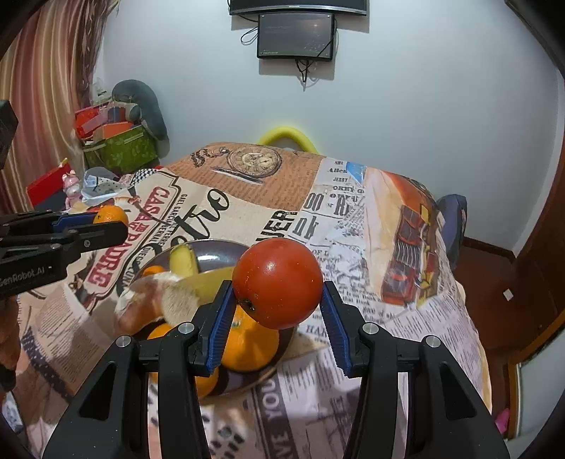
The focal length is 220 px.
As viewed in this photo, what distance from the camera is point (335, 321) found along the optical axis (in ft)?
0.274

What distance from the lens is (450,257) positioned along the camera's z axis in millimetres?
939

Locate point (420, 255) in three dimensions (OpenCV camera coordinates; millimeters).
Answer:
(239, 35, 304)

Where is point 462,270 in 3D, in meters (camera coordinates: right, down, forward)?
(1.216, 0.237, 1.028)

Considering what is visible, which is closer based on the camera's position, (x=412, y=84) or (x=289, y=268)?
(x=289, y=268)

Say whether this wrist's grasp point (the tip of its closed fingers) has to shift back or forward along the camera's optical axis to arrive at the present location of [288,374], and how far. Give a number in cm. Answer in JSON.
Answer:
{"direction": "forward", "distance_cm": 4.8}

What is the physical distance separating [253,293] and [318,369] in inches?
5.59

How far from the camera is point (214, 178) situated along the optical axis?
44.2 cm

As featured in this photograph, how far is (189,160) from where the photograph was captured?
473 millimetres

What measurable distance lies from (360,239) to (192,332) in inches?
11.52

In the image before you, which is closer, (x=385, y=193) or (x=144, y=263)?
(x=144, y=263)

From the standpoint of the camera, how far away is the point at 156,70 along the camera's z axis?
1027 mm

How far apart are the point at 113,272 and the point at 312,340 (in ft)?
0.900

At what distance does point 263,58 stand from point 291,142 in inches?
20.46

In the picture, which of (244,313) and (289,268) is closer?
(289,268)

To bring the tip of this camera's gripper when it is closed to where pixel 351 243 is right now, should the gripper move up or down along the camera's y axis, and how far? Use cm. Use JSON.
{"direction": "up", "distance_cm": 2.2}

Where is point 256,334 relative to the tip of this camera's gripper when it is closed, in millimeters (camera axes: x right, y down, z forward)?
(-17, 44, 34)

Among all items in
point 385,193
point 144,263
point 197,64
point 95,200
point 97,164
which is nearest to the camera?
point 144,263

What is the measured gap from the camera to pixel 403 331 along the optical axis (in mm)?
204

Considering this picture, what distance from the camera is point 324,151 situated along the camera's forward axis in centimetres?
117.1

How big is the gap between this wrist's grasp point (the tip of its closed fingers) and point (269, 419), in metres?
0.130

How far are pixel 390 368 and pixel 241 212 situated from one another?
0.360 metres

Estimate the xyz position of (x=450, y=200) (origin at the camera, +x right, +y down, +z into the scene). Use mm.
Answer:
(990, -194, 945)

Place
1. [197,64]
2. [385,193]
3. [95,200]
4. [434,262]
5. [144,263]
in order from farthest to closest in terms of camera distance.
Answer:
[197,64], [95,200], [385,193], [434,262], [144,263]

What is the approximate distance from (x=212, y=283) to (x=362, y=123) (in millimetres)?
1175

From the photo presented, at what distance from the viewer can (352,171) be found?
0.463 m

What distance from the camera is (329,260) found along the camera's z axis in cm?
29.7
